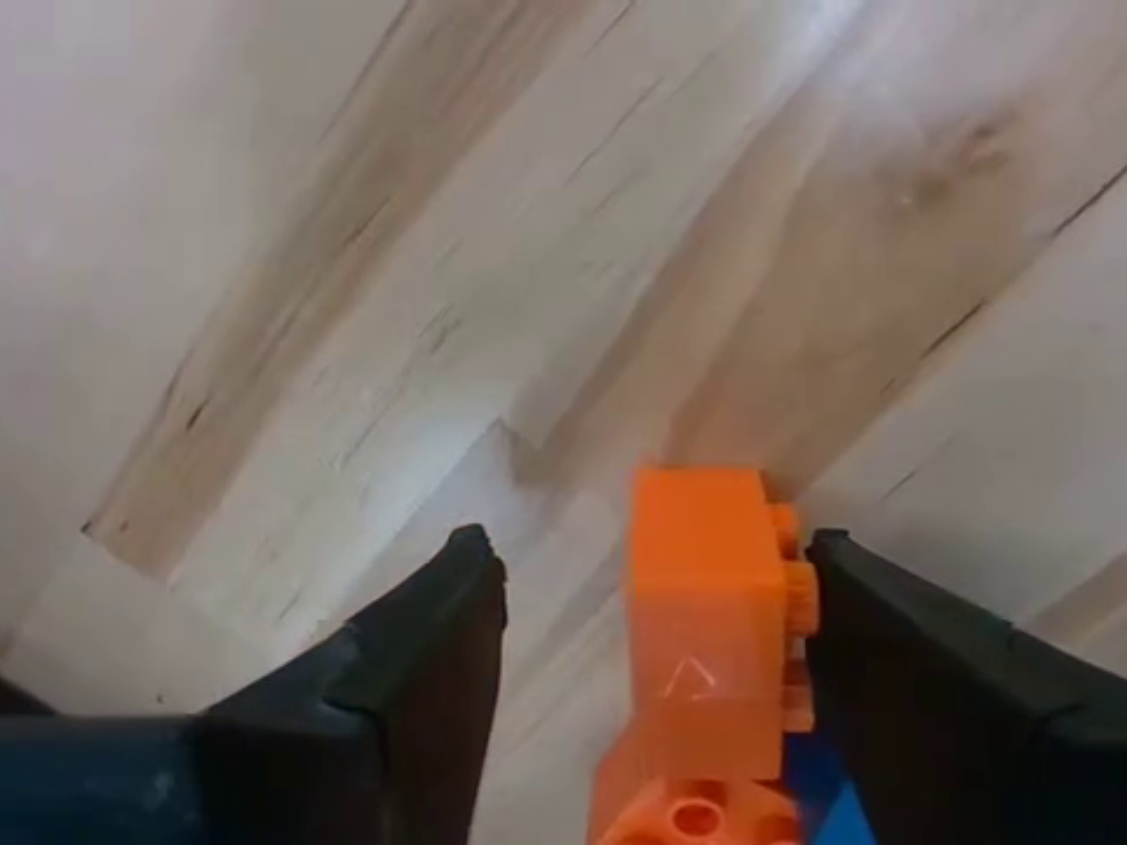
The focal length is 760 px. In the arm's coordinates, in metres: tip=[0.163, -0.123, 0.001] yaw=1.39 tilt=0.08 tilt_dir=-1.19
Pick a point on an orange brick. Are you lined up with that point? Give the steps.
Orange brick: at (710, 616)
Going straight down, the gripper lands at: (656, 562)
Gap right in the image ≈ 0.006 m
Gap up in the image ≈ 0.004 m
Image right, in the arm's axes = (cos(yaw), sin(yaw)) = (cos(1.39), sin(1.39)) = (0.180, 0.984)
Image up, in the arm's axes = (-sin(yaw), cos(yaw)) = (-0.984, 0.180)
Move = gap right × image right + gap up × image up = 0.006 × (0.180, 0.984) + 0.004 × (-0.984, 0.180) = (-0.003, 0.007) m
New position = tip + move = (0.163, -0.123) + (-0.003, 0.007) = (0.160, -0.116) m
Distance to move = √((-0.003)² + 0.007²) = 0.008 m
Lined up (within 0.02 m)? 0.008 < 0.02, so yes
